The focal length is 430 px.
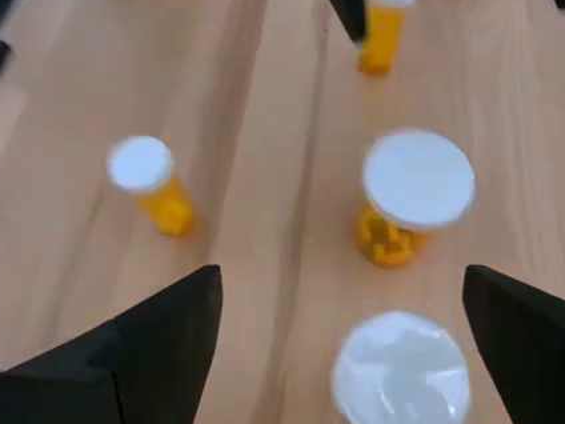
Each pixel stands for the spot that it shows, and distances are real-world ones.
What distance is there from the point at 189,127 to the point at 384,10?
131mm

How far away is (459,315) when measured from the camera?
8.43 inches

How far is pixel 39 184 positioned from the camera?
25.3 cm

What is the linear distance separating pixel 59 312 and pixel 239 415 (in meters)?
0.105

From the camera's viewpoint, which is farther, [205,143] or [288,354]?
[205,143]

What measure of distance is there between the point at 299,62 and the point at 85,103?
0.139 meters

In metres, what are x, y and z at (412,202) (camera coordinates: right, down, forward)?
(0.052, -0.004, 0.169)

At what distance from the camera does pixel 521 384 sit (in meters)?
0.081

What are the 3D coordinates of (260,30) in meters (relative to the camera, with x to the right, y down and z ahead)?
(-0.015, -0.126, 0.298)

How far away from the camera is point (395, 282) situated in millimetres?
222

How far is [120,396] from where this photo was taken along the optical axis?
61 millimetres

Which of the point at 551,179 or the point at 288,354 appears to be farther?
the point at 551,179

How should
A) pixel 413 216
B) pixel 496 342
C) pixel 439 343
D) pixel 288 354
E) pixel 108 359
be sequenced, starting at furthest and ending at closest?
pixel 288 354, pixel 413 216, pixel 439 343, pixel 496 342, pixel 108 359

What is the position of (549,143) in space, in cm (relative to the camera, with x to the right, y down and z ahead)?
(16.2, -4.2, 25.3)

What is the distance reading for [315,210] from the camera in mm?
241

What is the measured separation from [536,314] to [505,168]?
19.6 cm

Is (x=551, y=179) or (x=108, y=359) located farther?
(x=551, y=179)

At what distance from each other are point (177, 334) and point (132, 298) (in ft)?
0.516

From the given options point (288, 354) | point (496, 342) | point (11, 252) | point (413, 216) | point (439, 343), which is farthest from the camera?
point (11, 252)

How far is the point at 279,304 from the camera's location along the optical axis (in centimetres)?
22.0

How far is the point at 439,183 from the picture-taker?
17.2cm

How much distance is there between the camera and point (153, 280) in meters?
0.227

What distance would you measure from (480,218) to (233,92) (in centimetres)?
16.7
